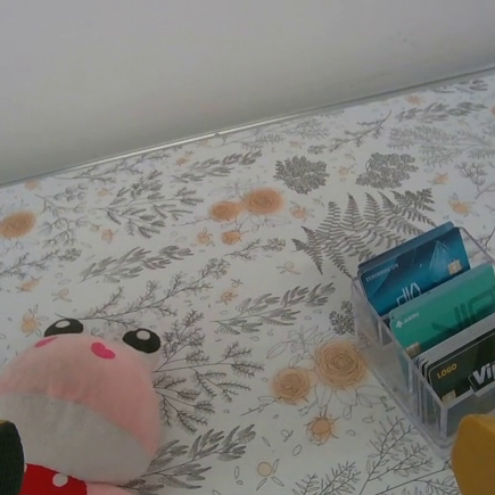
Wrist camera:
<question>After a 2 in push forward along its pointing axis, is the end effector still shy of the plush toy located at x=83, y=398? Reply YES or NO.</question>
<answer>YES.</answer>
<question>How far do I shift left or right to line up with the plush toy located at x=83, y=398? Tell me briefly.</question>
<answer>Something like 3 in left.</answer>
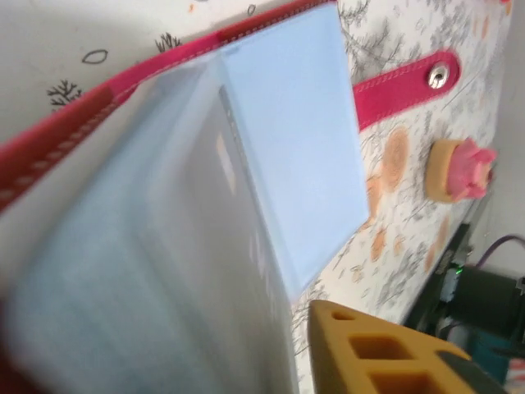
<question>After a 2.8 in push forward along its pointing axis, is the end effector still shy of the pink toy located at x=463, y=168? Reply YES or NO.</question>
<answer>YES.</answer>
<question>How far do I shift left or right to line up with the pink toy located at x=463, y=168? Tell me briefly.</question>
<answer>Something like 6 in right.</answer>
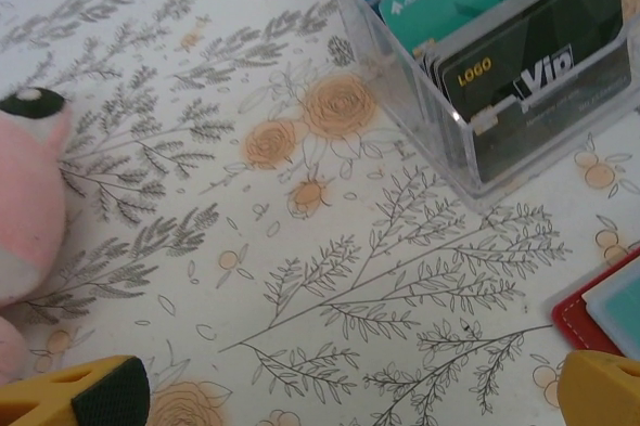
<question>After a 2 in push forward along its pointing axis, is the end effector still shy of the pink plush toy located at x=27, y=205? Reply YES or NO.</question>
<answer>YES.</answer>
<question>How far do I shift left or right to line up with the pink plush toy located at x=27, y=205? Tell me briefly.</question>
<answer>Something like 5 in left.</answer>
